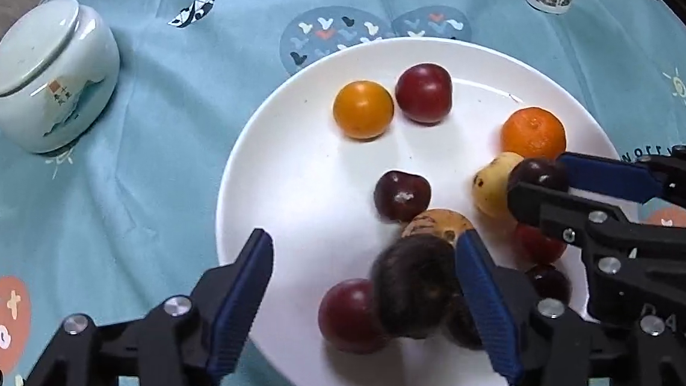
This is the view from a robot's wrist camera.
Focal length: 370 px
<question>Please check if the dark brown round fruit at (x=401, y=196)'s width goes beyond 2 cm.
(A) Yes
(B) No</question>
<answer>A</answer>
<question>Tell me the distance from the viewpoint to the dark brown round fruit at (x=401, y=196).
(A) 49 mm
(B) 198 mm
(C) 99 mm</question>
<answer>B</answer>
